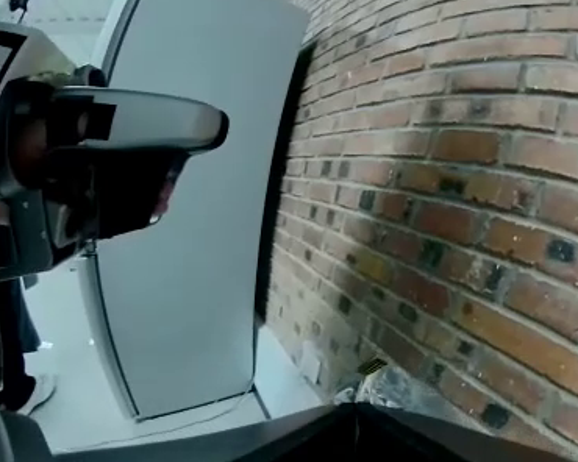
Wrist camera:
What's the depth of the surface at (x=425, y=71) in this frame? The camera is 36.0cm from the surface at (x=425, y=71).
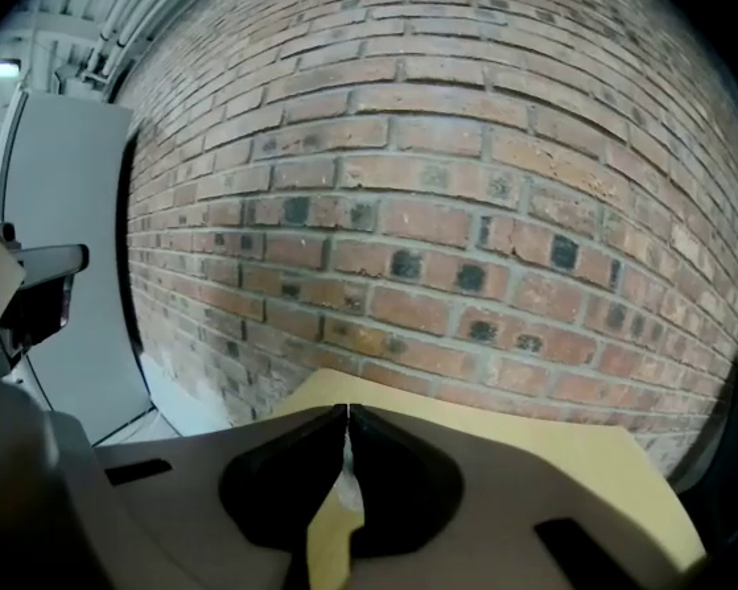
What's the depth of the surface at (x=365, y=354) in this frame? The camera is 29.9cm from the surface at (x=365, y=354).
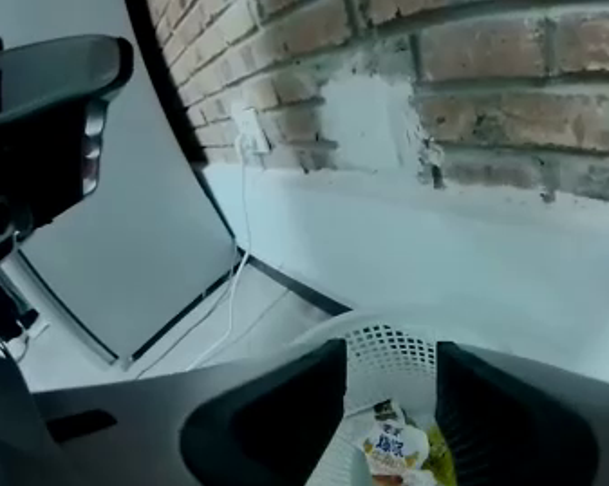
What's the depth of the surface at (x=458, y=235) in this frame? The camera is 26.0cm from the surface at (x=458, y=235).
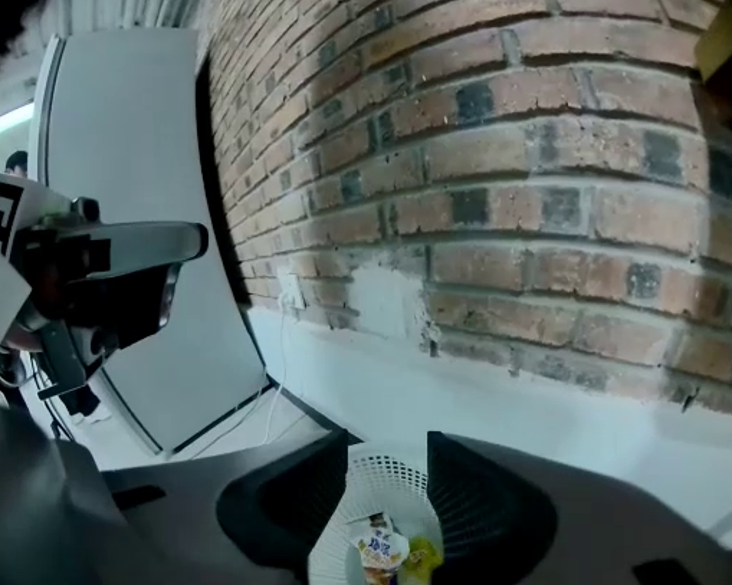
What's the depth of the surface at (x=255, y=191) in this frame? The camera is 52.3cm from the surface at (x=255, y=191).
